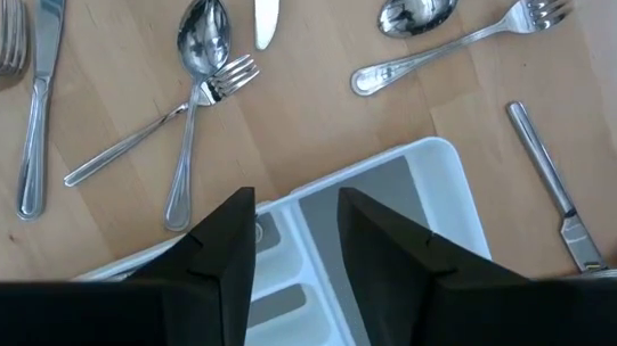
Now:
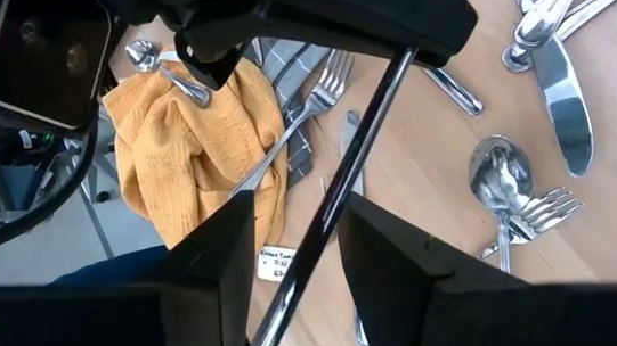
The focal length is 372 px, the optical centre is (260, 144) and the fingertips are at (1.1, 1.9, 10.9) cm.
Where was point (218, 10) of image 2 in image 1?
out of view
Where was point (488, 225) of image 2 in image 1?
[183, 86]
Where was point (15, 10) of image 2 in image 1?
out of view
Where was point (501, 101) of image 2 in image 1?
out of view
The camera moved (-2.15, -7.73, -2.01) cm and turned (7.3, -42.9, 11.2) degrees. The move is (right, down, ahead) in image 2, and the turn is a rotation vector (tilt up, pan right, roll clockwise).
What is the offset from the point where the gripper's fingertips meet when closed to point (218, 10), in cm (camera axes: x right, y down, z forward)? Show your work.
Same point in image 1: out of view, so can't triangulate
Estimated depth: about 11.4 cm
Right of the camera = (x - centre x) * depth / focal length = (218 - 260) * 11.4 / 372 = -1.3 cm
Down from the camera = (y - centre y) * depth / focal length = (10 - 144) * 11.4 / 372 = -4.1 cm
Offset = (right, down, depth) - fingertips = (-1.3, -4.1, 11.4) - (1.1, 1.9, 10.9) = (-2.4, -6.0, 0.5) cm
Between the fingers? no
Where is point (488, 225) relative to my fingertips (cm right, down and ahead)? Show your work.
Same point in image 1: (183, 86)
Lens distortion: small
Without the rotation = (183, 86) rotated by (-7.3, 42.9, -11.2) degrees = (476, 119)
Disparity in y = 119 - 225 = -106 px
Pixels from centre = 119 - 144 = -25 px
Depth = (focal length * move down - pixels from centre * move ahead) / disparity = (372 * (-7.73) - (-25) * (-2.01)) / (-106) = (-2875.56 - 50.25) / (-106) = -2925.81 / (-106) = 27.6 cm
Right of the camera: about 17.1 cm
Down from the camera: about 6.1 cm
Offset = (right, down, depth) - fingertips = (17.1, 6.1, 27.6) - (1.1, 1.9, 10.9) = (16.0, 4.2, 16.7) cm
Between the fingers? no
